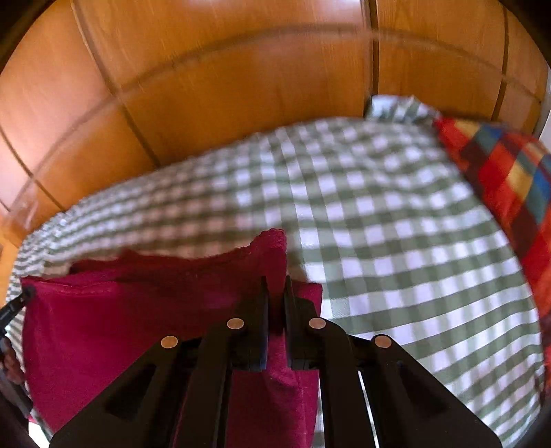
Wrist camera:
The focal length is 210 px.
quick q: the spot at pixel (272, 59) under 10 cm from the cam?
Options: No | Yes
No
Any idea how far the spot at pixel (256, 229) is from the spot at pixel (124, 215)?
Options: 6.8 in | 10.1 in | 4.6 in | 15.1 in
6.8 in
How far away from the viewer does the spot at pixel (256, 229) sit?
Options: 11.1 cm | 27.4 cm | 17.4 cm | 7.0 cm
17.4 cm
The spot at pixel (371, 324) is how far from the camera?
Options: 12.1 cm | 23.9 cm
12.1 cm
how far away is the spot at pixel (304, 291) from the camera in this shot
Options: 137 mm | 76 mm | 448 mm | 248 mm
137 mm
